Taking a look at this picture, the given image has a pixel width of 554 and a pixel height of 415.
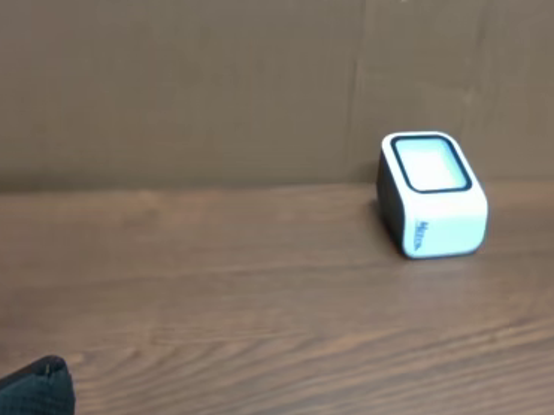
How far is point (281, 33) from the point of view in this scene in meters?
0.533

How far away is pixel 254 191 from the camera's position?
23.67 inches

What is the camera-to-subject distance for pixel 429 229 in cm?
46.8

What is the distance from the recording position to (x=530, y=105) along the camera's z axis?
0.591 metres

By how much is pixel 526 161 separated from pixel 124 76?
0.519m

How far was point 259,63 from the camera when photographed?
0.548 m

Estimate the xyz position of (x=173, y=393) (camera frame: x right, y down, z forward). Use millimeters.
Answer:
(-72, 132, 349)

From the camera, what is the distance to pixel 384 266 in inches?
18.70

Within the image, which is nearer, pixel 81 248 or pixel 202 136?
pixel 81 248

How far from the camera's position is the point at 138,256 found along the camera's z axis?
19.22 inches

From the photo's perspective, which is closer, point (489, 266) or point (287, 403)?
point (287, 403)

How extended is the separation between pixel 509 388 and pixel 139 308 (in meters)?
0.306

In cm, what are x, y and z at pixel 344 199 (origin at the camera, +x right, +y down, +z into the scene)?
(8.3, -1.0, 58.9)

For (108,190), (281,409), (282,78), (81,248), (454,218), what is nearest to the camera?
(281,409)

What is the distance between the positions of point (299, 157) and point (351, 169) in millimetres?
71

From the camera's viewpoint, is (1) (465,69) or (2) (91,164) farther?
(2) (91,164)

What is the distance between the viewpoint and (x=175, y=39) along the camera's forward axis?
1.744 ft

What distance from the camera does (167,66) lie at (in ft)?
1.793

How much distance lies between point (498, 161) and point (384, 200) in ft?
0.695

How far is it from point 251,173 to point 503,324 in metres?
0.345

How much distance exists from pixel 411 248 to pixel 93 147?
0.384m

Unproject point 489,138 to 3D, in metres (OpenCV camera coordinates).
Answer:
(0.278, -0.091, 0.613)

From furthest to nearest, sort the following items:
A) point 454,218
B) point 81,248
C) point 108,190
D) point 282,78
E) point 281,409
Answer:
point 108,190 > point 282,78 > point 81,248 > point 454,218 > point 281,409
